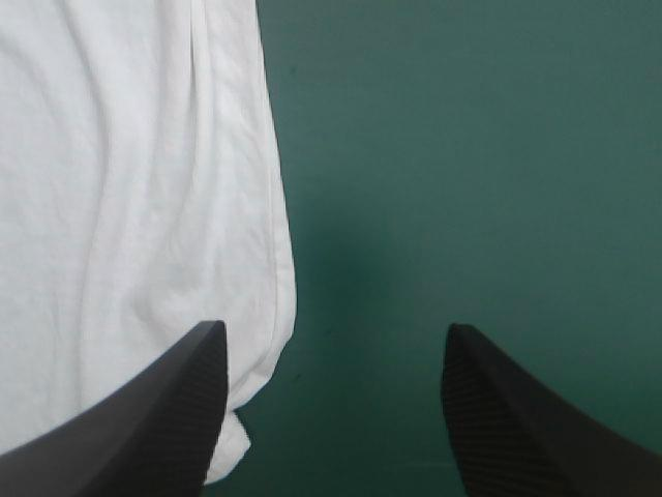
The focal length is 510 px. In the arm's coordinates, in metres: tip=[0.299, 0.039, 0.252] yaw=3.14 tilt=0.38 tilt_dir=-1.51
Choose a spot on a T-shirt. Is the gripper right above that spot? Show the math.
T-shirt: pixel (136, 207)
Spot straight below the gripper: (338, 285)
Offset right in the picture ≈ -0.110 m
Offset up in the picture ≈ 0.042 m
Picture right, in the arm's axes = (cos(yaw), sin(yaw)) = (cos(3.14), sin(3.14)) = (-1.000, 0.002)
Picture up, in the arm's axes = (-sin(yaw), cos(yaw)) = (-0.002, -1.000)
Move = offset right × picture right + offset up × picture up = -0.110 × (-1.000, 0.002) + 0.042 × (-0.002, -1.000) = (0.110, -0.042) m
Goal = tip + move = (0.299, 0.039) + (0.110, -0.042) = (0.409, -0.003) m
Length of the move = √(0.110² + (-0.042)²) = 0.118 m
Lined up (within 0.02 m)? 0.118 ≥ 0.02, so no
